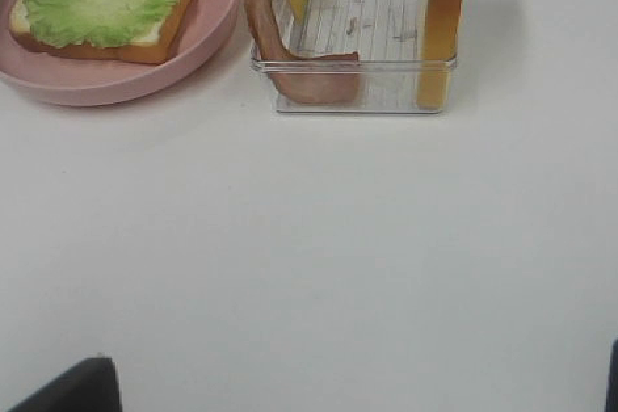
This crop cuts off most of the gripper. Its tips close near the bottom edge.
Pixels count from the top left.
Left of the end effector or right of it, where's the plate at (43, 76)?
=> left
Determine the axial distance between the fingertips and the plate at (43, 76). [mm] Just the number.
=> 388
